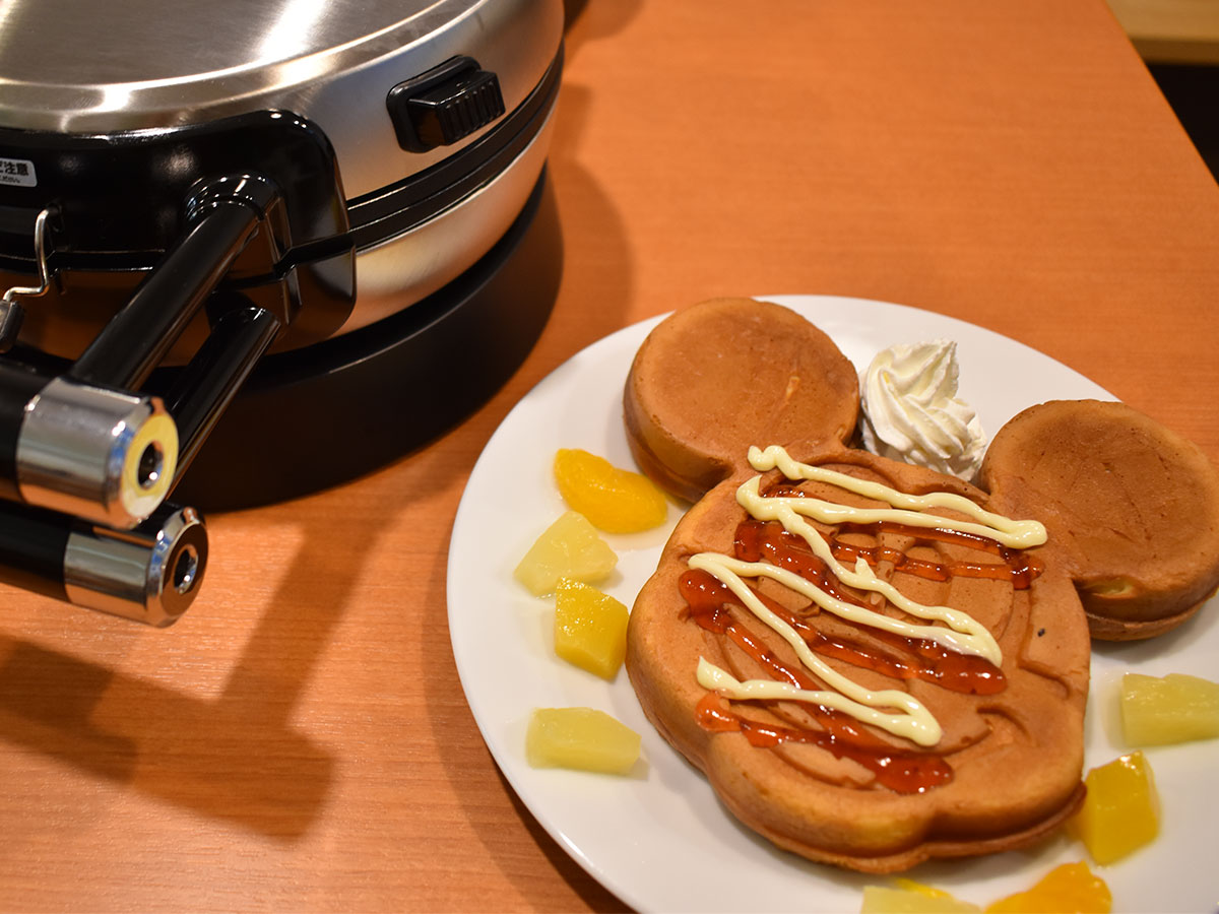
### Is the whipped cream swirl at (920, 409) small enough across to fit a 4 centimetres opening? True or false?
True.

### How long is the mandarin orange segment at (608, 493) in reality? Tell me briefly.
Roughly 3.2 centimetres.

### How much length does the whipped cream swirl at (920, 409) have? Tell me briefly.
Roughly 4.1 centimetres.

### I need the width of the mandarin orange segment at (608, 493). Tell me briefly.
It's about 1.6 centimetres across.

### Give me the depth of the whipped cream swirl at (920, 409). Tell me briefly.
The whipped cream swirl at (920, 409) sits about 37.8 centimetres away.

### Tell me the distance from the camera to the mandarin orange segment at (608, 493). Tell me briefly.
I'd say 37.2 centimetres.

